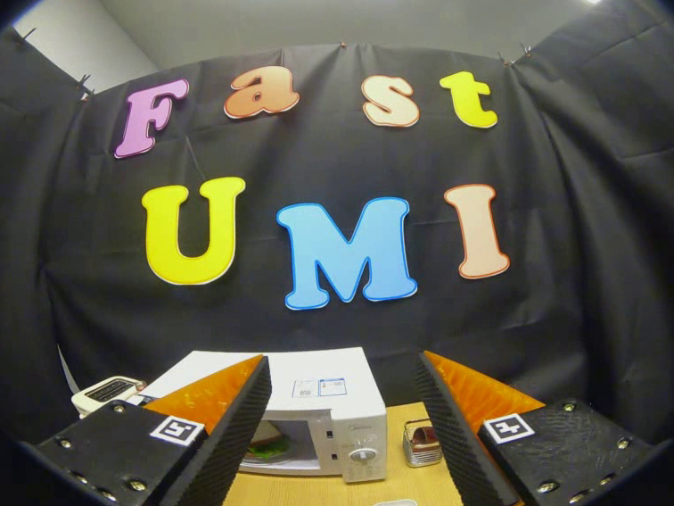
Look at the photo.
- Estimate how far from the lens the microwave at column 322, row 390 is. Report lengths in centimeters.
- 42.5 cm
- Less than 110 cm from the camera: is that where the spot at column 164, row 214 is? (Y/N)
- Y
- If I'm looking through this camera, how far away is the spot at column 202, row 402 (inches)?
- 3.7 in
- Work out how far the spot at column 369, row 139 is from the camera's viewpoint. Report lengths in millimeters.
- 768 mm
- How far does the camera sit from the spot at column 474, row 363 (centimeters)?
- 72.0 cm
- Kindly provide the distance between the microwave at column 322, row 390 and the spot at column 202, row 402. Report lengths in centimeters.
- 38.3 cm
